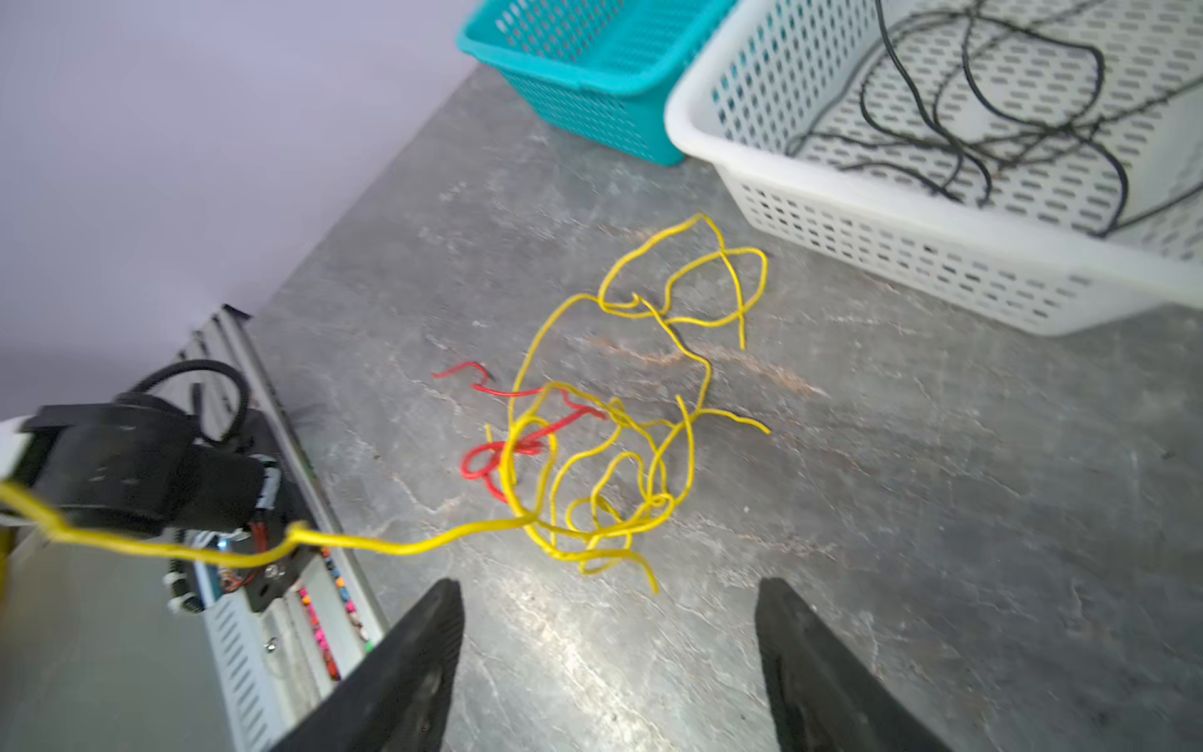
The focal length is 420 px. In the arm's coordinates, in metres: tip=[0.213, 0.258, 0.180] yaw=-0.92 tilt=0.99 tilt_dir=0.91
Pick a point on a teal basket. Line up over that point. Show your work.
Teal basket: at (603, 79)
Going straight down, the gripper lands at: (711, 595)
Error right in the image ~ -0.023 m
Error up in the image ~ 0.292 m
Image right, in the arm's axes = (cos(yaw), sin(yaw)) = (cos(-0.92), sin(-0.92)) = (0.606, -0.796)
Image up, in the arm's axes = (-sin(yaw), cos(yaw)) = (0.796, 0.606)
Move = error right * image right + error up * image up = -0.023 * (0.606, -0.796) + 0.292 * (0.796, 0.606) = (0.218, 0.195) m
New position = tip + move = (0.213, 0.258) + (0.218, 0.195) = (0.431, 0.453) m
Distance to move = sqrt(0.218**2 + 0.195**2) = 0.292 m
Lined up to begin with (within 0.02 m)? 0.292 >= 0.02, so no
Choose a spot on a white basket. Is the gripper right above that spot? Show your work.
White basket: at (796, 61)
Going straight down, the gripper lands at: (711, 595)
Error right in the image ~ 0.104 m
Error up in the image ~ 0.314 m
Image right, in the arm's axes = (cos(yaw), sin(yaw)) = (cos(-0.92), sin(-0.92)) = (0.606, -0.796)
Image up, in the arm's axes = (-sin(yaw), cos(yaw)) = (0.796, 0.606)
Move = error right * image right + error up * image up = 0.104 * (0.606, -0.796) + 0.314 * (0.796, 0.606) = (0.313, 0.108) m
New position = tip + move = (0.213, 0.258) + (0.313, 0.108) = (0.526, 0.366) m
Distance to move = sqrt(0.313**2 + 0.108**2) = 0.331 m
Lined up (within 0.02 m)? 0.331 >= 0.02, so no
